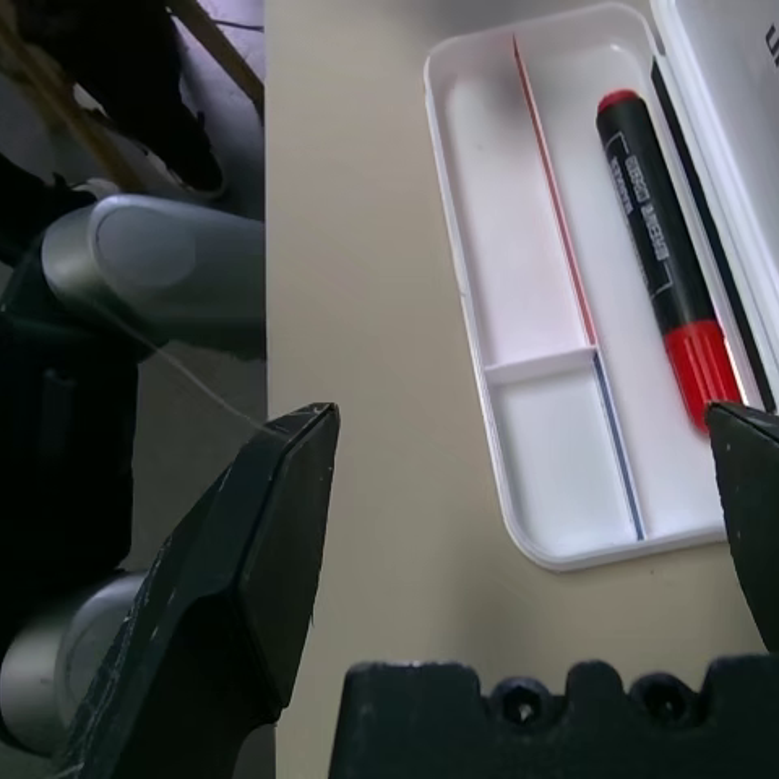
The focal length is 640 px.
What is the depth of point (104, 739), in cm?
6.0
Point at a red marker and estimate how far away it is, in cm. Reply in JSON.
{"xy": [695, 341], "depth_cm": 18.8}
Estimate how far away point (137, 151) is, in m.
1.195
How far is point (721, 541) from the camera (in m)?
0.183
